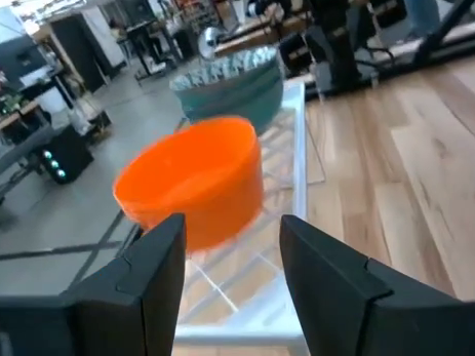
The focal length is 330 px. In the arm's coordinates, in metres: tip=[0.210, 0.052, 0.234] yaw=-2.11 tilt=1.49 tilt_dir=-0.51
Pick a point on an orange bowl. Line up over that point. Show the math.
Orange bowl: pixel (193, 176)
Going straight down, the gripper lands: below the picture
Offset right in the picture ≈ -0.048 m
Offset up in the picture ≈ 0.189 m
Picture right, in the arm's axes = (cos(yaw), sin(yaw)) = (cos(-2.11), sin(-2.11)) = (-0.513, -0.858)
Picture up, in the arm's axes = (-sin(yaw), cos(yaw)) = (0.858, -0.513)
Move = offset right · picture right + offset up · picture up = -0.048 · (-0.513, -0.858) + 0.189 · (0.858, -0.513) = (0.187, -0.056) m
New position = tip + move = (0.210, 0.052) + (0.187, -0.056) = (0.397, -0.004) m
Length of the move = √(0.187² + (-0.056)²) = 0.195 m
Already lined up (within 0.02 m)? 0.195 ≥ 0.02, so no
